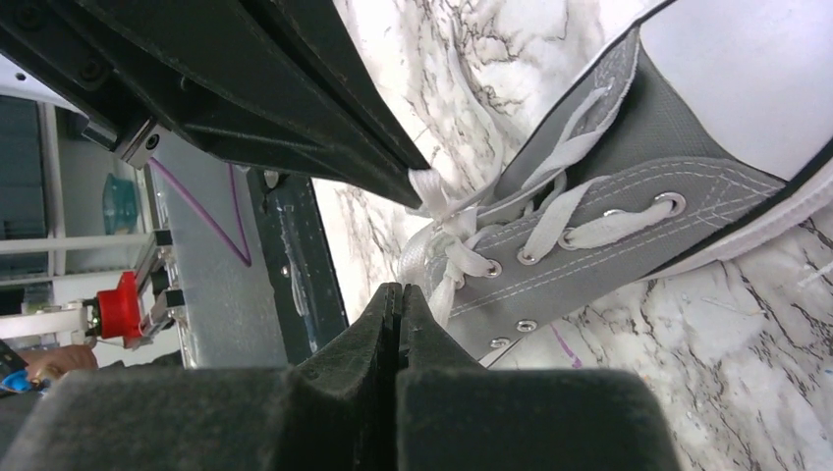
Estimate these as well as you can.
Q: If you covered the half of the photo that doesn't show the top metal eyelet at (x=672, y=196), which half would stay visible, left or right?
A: right
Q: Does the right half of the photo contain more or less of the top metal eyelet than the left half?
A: more
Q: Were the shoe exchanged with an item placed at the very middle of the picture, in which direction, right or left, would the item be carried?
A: right
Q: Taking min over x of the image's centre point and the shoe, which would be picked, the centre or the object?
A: the centre
